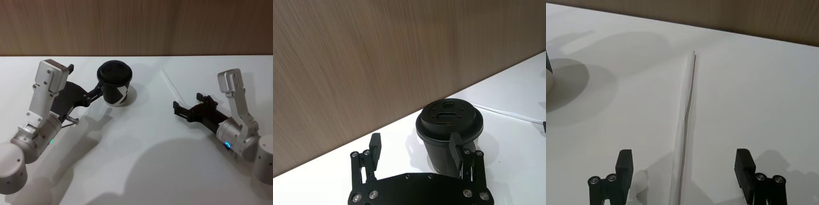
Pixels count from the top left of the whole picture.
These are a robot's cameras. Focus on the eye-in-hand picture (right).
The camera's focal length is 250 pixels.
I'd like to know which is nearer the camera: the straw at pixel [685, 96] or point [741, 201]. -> point [741, 201]
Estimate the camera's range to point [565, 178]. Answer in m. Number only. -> 0.182
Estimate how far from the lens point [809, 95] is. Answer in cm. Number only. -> 25.2
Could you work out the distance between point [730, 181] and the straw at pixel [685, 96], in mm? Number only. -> 97
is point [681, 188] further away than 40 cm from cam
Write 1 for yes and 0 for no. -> 0
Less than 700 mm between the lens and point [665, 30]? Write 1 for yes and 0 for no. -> 1
